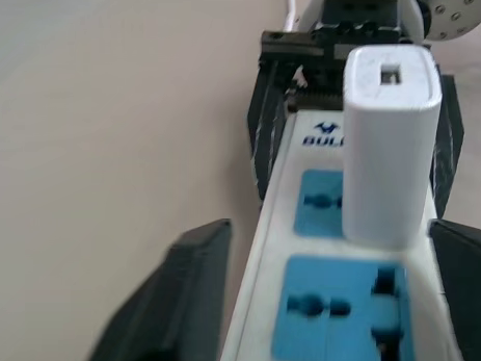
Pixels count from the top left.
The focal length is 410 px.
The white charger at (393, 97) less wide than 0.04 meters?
Yes
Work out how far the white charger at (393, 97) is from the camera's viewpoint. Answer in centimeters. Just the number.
9.5
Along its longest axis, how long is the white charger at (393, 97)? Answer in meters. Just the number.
0.056
